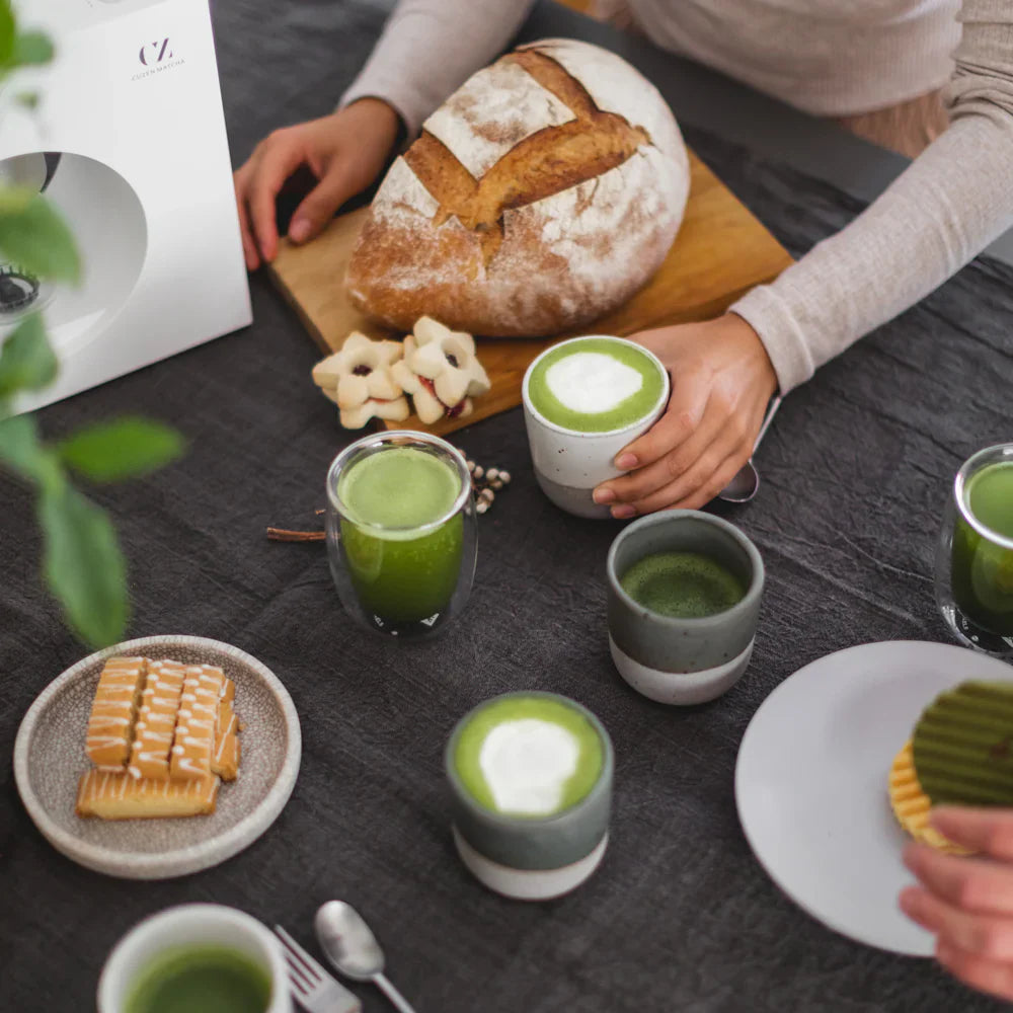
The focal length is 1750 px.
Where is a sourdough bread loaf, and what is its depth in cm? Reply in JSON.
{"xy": [528, 200], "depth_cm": 115.0}
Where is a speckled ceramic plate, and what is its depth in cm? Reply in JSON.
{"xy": [158, 837], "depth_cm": 91.9}
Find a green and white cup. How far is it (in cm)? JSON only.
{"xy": [530, 792], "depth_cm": 86.7}
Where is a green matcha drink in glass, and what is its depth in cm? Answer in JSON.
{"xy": [400, 531], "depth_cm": 95.8}
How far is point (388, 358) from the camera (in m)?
1.125
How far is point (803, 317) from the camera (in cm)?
113.6
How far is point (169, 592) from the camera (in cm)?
105.4
